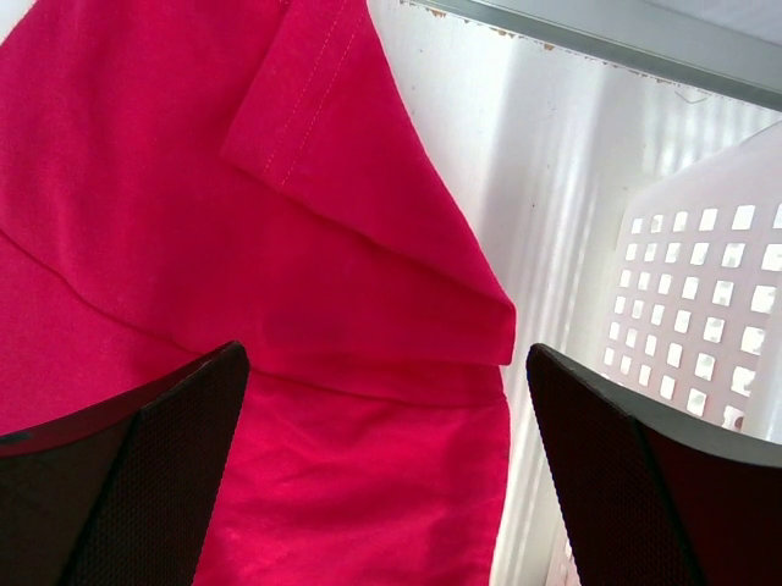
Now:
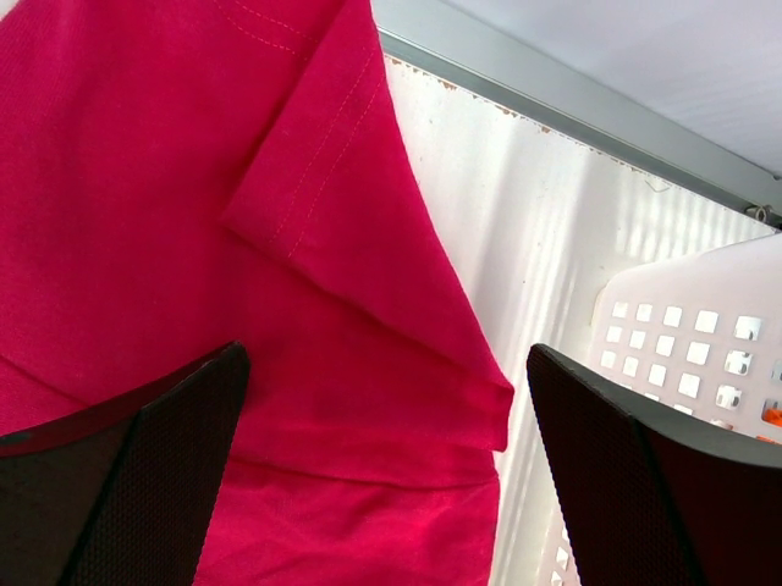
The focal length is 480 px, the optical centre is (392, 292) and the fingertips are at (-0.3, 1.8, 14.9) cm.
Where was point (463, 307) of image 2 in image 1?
[464, 233]
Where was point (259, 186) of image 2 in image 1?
[253, 124]
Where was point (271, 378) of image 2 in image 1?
[277, 299]
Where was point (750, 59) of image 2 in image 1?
out of view
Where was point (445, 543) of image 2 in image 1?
[457, 463]
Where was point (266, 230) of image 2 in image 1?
[259, 161]
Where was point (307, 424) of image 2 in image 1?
[313, 345]
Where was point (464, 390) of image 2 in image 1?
[466, 308]
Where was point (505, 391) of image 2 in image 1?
[507, 308]
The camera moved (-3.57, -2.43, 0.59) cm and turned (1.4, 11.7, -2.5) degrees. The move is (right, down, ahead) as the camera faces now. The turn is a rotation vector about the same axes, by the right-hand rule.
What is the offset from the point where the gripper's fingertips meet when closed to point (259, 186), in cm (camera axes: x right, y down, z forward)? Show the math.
Same point in image 1: (253, 124)
Lens distortion: small
With the camera's turn undone = (253, 124) rotated by (-1.4, -11.7, 2.5) degrees = (148, 115)
Parallax in x = 148 − 259 = -111 px
Pixels from centre = 148 − 392 = -244 px
Depth = (focal length × move right − pixels from centre × move ahead) / parallax = (480 × (-3.57) − (-244) × 0.59) / (-111) = (-1713.6 − (-143.96)) / (-111) = -1569.64 / (-111) = 14.1 cm
Right of the camera = (x − centre x) × depth / focal length = (259 − 392) × 14.1 / 480 = -3.9 cm
Down from the camera = (y − centre y) × depth / focal length = (186 − 292) × 14.1 / 480 = -3.1 cm
Offset = (right, down, depth) − fingertips = (-3.9, -3.1, 14.1) − (-0.3, 1.8, 14.9) = (-3.6, -4.9, -0.8) cm
Between the fingers? no
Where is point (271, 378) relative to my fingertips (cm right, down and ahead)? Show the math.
Same point in image 1: (277, 299)
Lens distortion: small
With the camera's turn undone = (277, 299) rotated by (-1.4, -11.7, 2.5) degrees = (166, 304)
Parallax in x = 166 − 271 = -105 px
Pixels from centre = 166 − 392 = -226 px
Depth = (focal length × move right − pixels from centre × move ahead) / parallax = (480 × (-3.57) − (-226) × 0.59) / (-105) = (-1713.6 − (-133.34)) / (-105) = -1580.26 / (-105) = 15.1 cm
Right of the camera = (x − centre x) × depth / focal length = (271 − 392) × 15.1 / 480 = -3.8 cm
Down from the camera = (y − centre y) × depth / focal length = (378 − 292) × 15.1 / 480 = 2.7 cm
Offset = (right, down, depth) − fingertips = (-3.8, 2.7, 15.1) − (-0.3, 1.8, 14.9) = (-3.5, 0.9, 0.2) cm
Between the fingers? maybe
